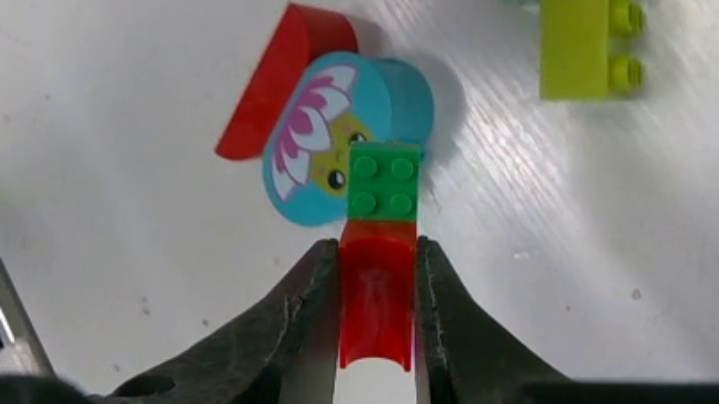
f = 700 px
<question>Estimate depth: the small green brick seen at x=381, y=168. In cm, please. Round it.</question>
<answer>15 centimetres</answer>
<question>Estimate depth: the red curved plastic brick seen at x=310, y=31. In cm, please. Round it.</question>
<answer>24 centimetres</answer>
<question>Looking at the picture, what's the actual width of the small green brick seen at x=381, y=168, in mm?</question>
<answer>15 millimetres</answer>
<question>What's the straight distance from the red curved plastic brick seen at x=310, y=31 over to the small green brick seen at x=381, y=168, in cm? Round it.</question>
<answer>10 centimetres</answer>
